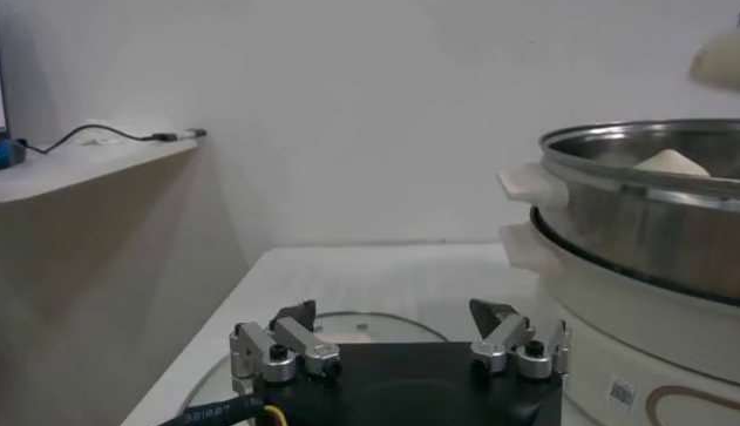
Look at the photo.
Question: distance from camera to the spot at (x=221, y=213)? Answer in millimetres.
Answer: 729 mm

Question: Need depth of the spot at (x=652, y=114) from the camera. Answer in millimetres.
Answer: 593 mm

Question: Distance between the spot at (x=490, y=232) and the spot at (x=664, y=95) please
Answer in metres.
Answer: 0.331 m

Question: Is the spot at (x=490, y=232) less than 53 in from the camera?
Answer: yes

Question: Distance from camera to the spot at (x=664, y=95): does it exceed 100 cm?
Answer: no

